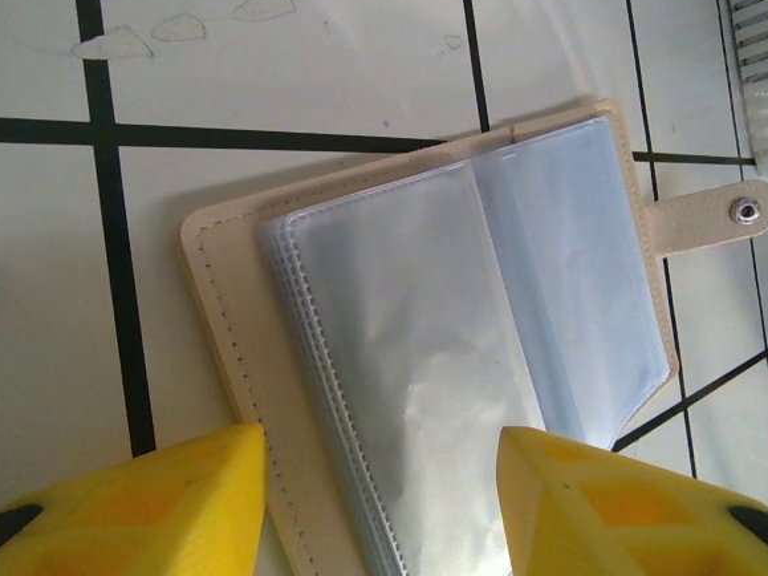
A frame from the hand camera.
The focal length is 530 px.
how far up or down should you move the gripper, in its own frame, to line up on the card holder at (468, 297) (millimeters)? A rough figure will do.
6 millimeters up
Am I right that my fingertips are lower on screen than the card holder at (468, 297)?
yes
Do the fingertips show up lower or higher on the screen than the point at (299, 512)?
higher
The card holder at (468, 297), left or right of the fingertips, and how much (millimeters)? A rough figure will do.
22 millimeters to the right
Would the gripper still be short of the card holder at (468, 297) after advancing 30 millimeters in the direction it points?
yes
